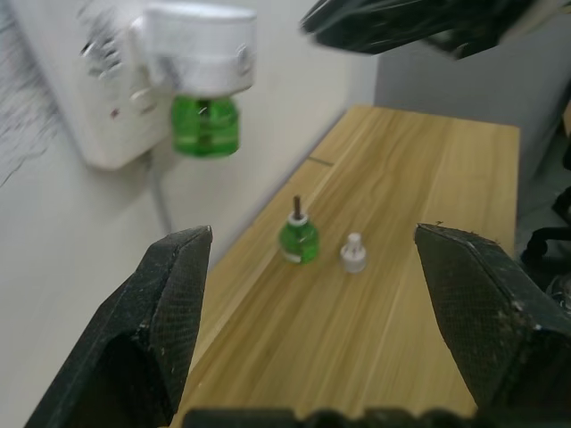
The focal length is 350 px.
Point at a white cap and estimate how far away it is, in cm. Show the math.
Position in the image: (354, 254)
Edges: (340, 257), (365, 249)
Apparent size = √((365 − 340)² + (257 − 249)²) = 26 px
True size ≈ 2.7 cm
Distance = focal length × true size / apparent size = 350 × 2.7 / 26 = 36.3 cm
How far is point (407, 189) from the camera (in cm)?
46.7
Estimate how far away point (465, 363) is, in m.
0.08
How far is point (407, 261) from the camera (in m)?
0.37
